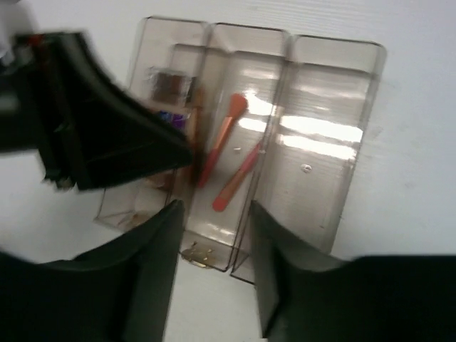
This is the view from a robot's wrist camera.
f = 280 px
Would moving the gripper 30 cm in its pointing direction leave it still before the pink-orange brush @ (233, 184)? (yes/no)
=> No.
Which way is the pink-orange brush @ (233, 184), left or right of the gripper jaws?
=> Looks like right.
